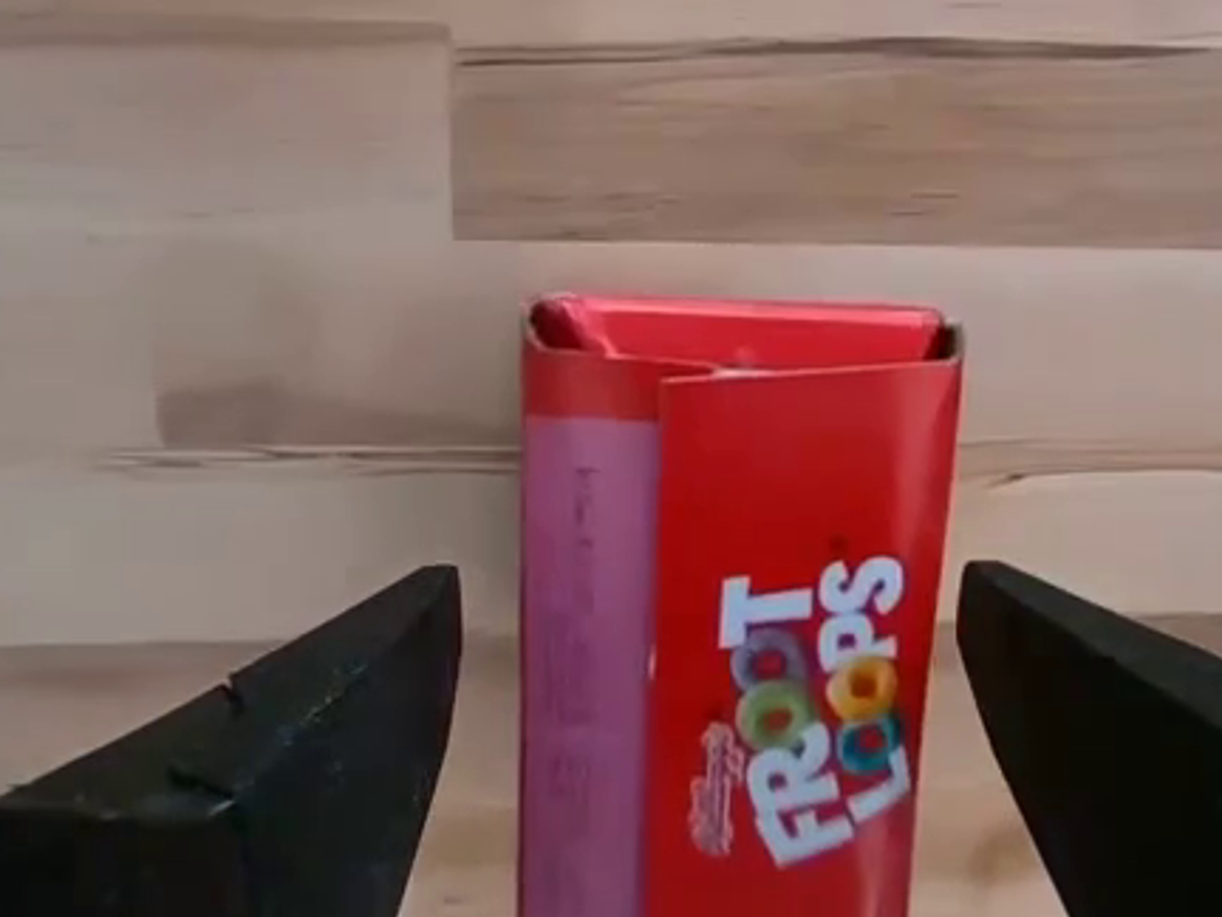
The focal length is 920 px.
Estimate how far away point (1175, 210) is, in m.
0.205
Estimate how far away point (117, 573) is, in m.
0.196
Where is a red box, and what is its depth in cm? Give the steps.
Pixel: (739, 425)
Edges: (524, 623), (932, 627)
Apparent size = sqrt((932 - 524)**2 + (627 - 623)**2) = 408 px
True size ~ 3.7 cm
Depth = focal length * true size / apparent size = 920 * 3.7 / 408 = 8.3 cm
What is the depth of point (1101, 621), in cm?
9.0
